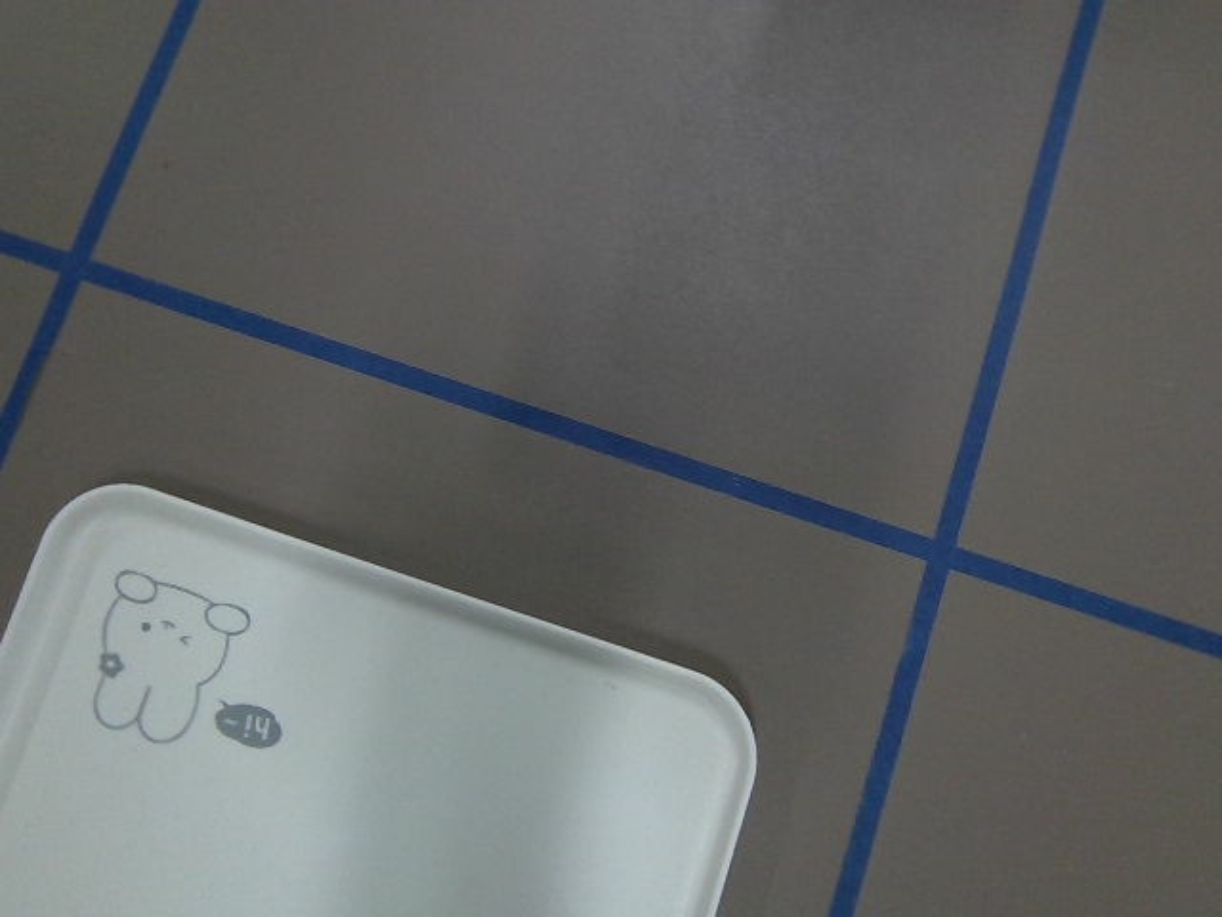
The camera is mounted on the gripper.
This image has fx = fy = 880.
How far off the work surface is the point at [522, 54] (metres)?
0.000m.
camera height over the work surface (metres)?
0.382m.
